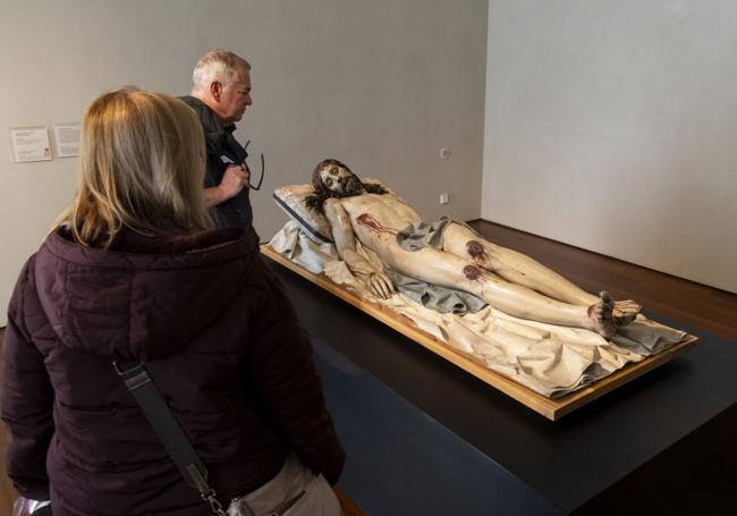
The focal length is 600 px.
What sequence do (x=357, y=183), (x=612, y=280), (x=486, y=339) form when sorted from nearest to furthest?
(x=486, y=339) < (x=357, y=183) < (x=612, y=280)

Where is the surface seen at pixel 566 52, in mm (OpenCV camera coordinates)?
(1580, -1639, 4773)

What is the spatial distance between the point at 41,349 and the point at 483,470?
1.17m

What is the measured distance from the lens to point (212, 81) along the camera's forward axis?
239 cm

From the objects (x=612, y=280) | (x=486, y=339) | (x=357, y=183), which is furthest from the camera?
(x=612, y=280)

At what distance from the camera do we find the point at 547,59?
4.94 metres

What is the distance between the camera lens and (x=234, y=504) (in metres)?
1.05

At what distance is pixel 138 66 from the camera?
3879 millimetres

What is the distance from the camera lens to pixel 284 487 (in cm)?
113

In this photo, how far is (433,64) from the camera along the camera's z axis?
17.0ft

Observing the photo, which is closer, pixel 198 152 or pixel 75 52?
pixel 198 152

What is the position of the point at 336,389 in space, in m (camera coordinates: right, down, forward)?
(-0.12, 0.51, 2.30)

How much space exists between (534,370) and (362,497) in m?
0.87

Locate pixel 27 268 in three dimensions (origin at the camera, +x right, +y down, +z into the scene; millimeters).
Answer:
(-600, 18, 1052)

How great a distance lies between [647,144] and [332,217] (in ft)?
8.72

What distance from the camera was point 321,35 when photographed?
454 centimetres

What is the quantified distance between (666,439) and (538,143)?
12.7 feet

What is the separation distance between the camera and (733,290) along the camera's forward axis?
405 cm

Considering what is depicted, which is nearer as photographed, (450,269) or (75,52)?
(450,269)

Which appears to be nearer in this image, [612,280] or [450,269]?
[450,269]

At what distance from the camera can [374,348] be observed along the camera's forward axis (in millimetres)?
2256

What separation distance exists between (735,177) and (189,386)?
13.1 feet

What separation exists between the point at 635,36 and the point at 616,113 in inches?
21.6
